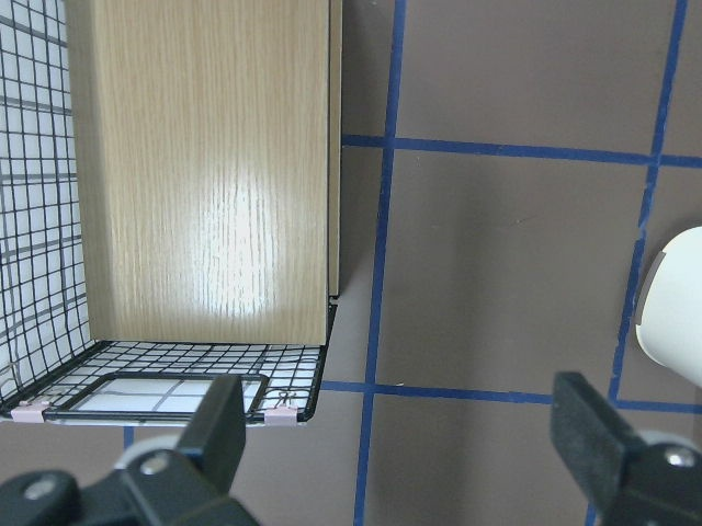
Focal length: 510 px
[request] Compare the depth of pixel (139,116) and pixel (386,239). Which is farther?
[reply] Pixel (386,239).
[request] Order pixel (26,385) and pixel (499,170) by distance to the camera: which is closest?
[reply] Pixel (26,385).
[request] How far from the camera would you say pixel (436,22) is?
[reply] Approximately 45.3 centimeters.
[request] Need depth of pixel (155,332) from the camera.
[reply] Approximately 40.6 centimeters.
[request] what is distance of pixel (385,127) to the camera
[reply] Approximately 46.2 centimeters.
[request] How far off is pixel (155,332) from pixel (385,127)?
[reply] Approximately 26.5 centimeters.
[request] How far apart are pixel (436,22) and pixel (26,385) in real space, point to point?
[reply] Approximately 44.3 centimeters.
